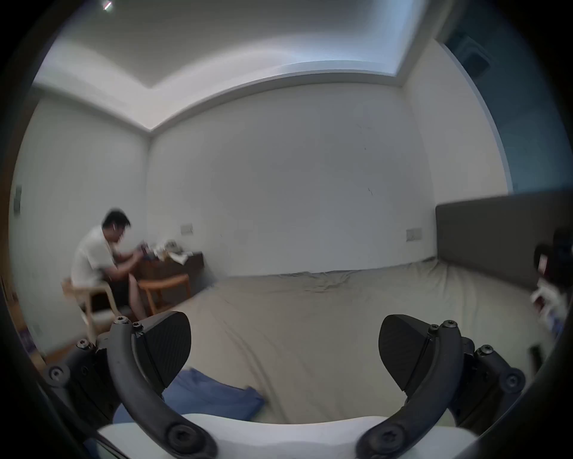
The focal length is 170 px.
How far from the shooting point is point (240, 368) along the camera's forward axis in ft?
1.34

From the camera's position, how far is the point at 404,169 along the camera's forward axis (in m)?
1.22

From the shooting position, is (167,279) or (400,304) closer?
(400,304)

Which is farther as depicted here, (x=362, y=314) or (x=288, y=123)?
(x=288, y=123)

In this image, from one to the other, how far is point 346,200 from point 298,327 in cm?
104.6

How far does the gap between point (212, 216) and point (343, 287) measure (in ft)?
4.28

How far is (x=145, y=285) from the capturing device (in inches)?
35.99

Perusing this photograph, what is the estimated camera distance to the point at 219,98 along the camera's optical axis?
1.40 meters

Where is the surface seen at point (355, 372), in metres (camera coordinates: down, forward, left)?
(0.403, 0.345, -0.196)

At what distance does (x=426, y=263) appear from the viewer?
1.12 meters

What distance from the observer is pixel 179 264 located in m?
1.23

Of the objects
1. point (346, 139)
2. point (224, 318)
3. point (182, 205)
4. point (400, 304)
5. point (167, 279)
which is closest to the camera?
point (400, 304)

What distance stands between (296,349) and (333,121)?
1.67 m

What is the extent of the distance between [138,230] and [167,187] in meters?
0.68

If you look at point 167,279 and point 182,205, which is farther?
point 182,205

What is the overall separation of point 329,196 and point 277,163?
52.4 centimetres

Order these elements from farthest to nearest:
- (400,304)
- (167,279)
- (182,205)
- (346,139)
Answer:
(182,205) → (346,139) → (167,279) → (400,304)

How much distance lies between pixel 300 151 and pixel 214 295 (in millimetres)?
1330

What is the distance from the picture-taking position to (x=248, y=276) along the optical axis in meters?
1.47

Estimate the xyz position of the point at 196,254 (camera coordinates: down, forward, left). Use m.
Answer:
(0.231, 1.492, 0.875)

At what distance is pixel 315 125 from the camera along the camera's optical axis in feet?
4.39

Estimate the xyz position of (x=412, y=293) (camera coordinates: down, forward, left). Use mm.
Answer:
(344, 719, -682)

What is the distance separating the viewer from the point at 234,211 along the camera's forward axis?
1494mm
